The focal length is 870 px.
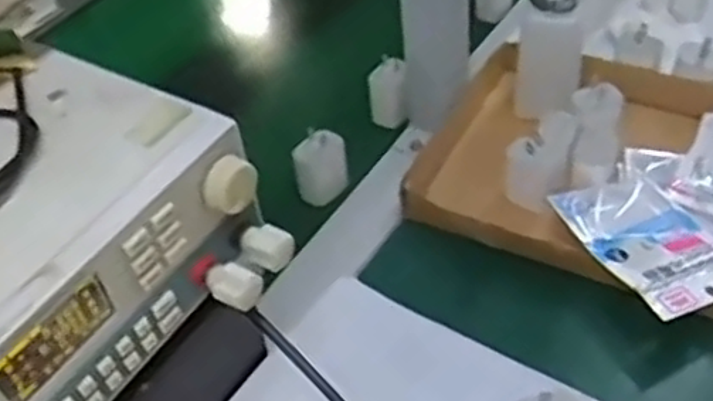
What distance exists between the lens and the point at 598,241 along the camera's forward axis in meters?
0.611

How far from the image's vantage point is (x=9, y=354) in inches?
15.42

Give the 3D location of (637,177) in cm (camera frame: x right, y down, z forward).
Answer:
(22.0, -1.8, 66.3)

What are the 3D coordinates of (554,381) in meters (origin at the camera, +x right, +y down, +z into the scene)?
(0.131, 0.120, 0.560)

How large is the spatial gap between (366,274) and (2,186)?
26.5cm

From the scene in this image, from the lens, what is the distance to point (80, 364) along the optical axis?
1.407 feet

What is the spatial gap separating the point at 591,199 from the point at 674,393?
15.5 centimetres

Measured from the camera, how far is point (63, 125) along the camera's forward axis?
472mm

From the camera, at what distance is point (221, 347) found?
585 millimetres

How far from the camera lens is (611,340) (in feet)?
1.935

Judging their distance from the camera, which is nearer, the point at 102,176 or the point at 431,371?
the point at 102,176

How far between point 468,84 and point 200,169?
1.094 ft

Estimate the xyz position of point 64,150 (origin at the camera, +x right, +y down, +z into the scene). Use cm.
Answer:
(-14.2, -2.4, 45.3)

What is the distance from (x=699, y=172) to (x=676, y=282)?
0.119 meters

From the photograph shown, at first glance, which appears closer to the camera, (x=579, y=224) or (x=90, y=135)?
(x=90, y=135)

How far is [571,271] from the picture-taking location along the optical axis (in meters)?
0.620

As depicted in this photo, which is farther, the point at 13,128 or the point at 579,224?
the point at 579,224

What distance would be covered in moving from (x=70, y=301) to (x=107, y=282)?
0.019m

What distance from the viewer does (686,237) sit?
2.035 ft

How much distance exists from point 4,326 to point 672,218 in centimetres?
45.8

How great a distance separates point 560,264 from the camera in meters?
0.622

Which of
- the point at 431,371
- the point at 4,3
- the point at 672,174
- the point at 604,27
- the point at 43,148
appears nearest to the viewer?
the point at 43,148

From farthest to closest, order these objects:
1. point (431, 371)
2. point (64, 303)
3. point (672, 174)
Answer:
1. point (672, 174)
2. point (431, 371)
3. point (64, 303)
